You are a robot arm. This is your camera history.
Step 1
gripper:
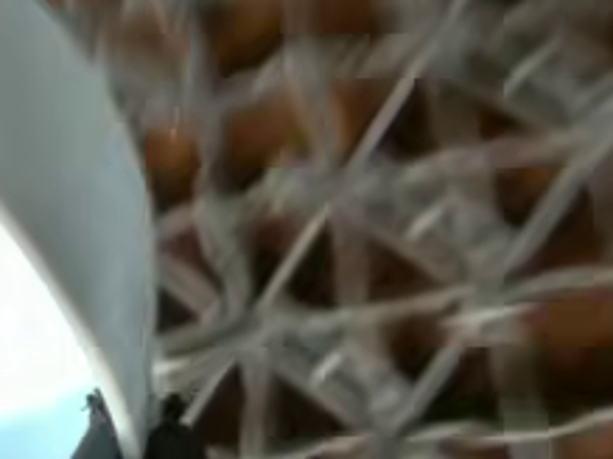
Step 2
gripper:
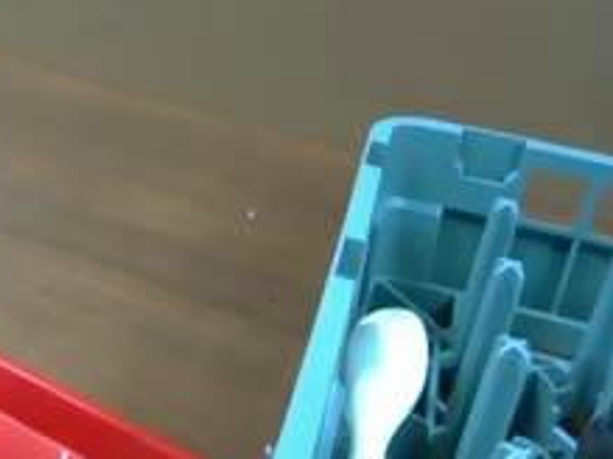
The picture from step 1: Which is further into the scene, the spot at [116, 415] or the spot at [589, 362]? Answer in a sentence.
Between the spot at [589, 362] and the spot at [116, 415], the one that lies farther from the camera is the spot at [589, 362].
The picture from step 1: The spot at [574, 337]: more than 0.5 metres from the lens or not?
no
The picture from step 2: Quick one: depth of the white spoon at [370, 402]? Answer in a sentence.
Along the camera's viewing axis, the white spoon at [370, 402] is 0.324 metres out.
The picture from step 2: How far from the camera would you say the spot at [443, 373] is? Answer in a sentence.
The camera is separated from the spot at [443, 373] by 0.427 metres.
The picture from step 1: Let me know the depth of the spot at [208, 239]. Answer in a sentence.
The spot at [208, 239] lies at roughly 0.286 metres from the camera.
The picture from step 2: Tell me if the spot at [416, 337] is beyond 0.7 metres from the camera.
no
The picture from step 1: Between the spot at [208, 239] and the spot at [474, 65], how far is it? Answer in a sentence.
The distance from the spot at [474, 65] to the spot at [208, 239] is 0.094 metres.
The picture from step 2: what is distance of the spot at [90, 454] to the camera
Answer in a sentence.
As far as I can tell, the spot at [90, 454] is 0.353 metres from the camera.
